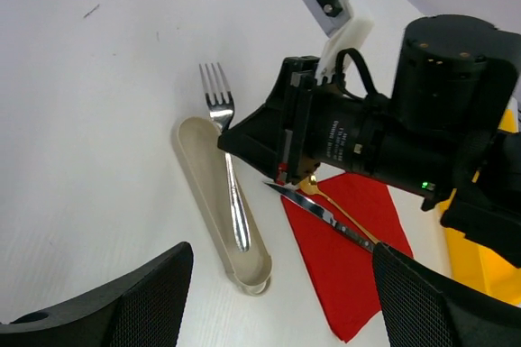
Compared with panning right, does panning the camera left carry more or less chance of the red paper napkin at (339, 266) blocking the middle of the view?
Answer:
Less.
For the red paper napkin at (339, 266) to come late in a sideways sweep across the picture, which side should the sweep start on, left or right?
Answer:
Left.
Counting items across the picture from one side, which side, left or right, should you count from for the fork at (214, 84) to be counted after the gold spoon at (309, 187)?
Answer:
Right.
Suppose the gold spoon at (309, 187) is centered in the frame; which way should the camera turn to center the fork at (214, 84) instead, left or right?
Answer:
Left.
